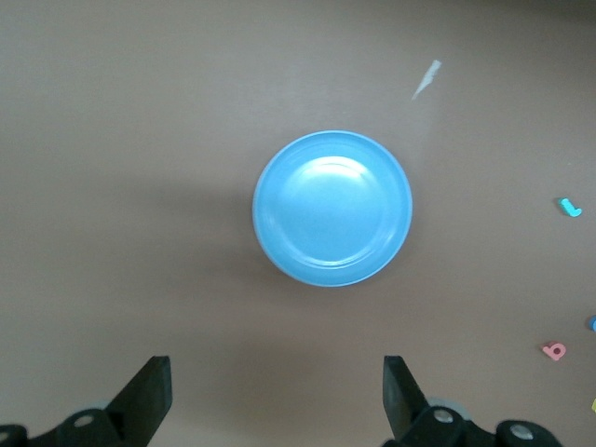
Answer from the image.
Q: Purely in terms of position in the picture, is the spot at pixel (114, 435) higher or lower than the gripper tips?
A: Lower.
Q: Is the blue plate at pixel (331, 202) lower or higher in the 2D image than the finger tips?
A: Higher.
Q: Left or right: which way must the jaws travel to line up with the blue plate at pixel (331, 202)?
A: Right.
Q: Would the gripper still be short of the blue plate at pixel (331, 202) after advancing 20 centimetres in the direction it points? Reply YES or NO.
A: YES.
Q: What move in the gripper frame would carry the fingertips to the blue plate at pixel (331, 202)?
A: Right 5.0 centimetres; up 6.8 centimetres; forward 31.1 centimetres.
